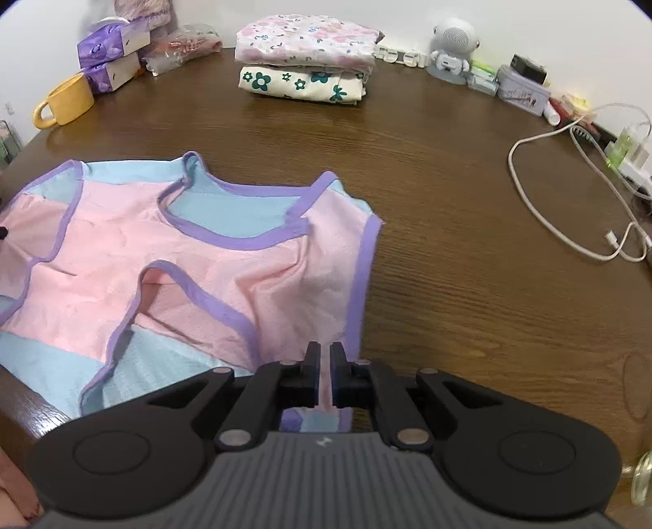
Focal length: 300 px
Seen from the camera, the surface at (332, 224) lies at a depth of twenty-three centimetres.
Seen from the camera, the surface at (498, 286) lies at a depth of twenty-two centimetres.
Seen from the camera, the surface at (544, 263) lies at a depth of twenty-four centimetres.
